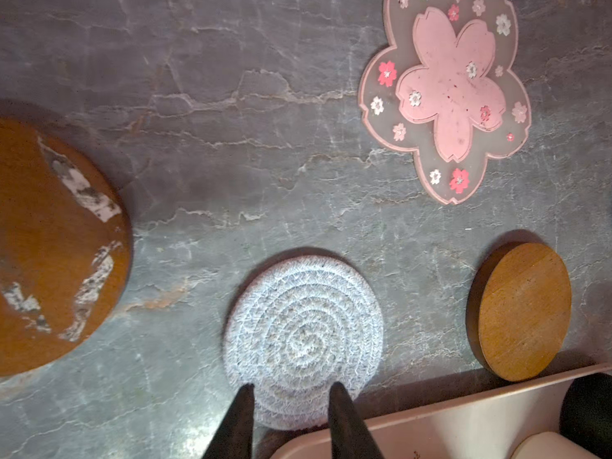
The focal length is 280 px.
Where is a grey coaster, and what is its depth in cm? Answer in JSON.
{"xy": [303, 339], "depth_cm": 18.0}
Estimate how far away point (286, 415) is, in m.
0.179
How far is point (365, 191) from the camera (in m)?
0.189
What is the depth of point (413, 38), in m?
0.193
